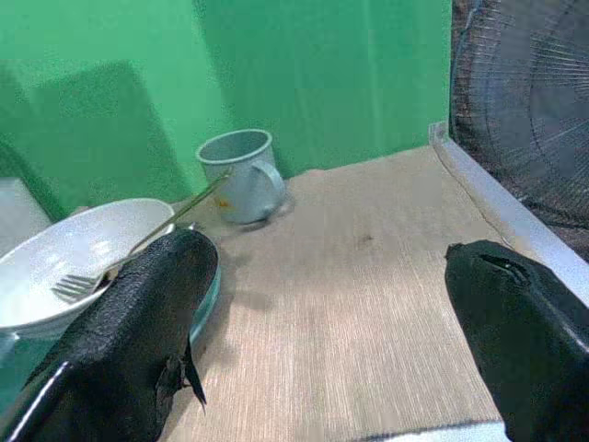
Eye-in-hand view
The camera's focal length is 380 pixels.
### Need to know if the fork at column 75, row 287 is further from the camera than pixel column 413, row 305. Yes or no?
yes

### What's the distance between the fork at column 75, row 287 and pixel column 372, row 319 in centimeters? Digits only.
24.5

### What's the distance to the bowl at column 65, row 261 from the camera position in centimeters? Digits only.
32.6

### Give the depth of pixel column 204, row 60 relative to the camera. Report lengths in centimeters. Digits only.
38.5

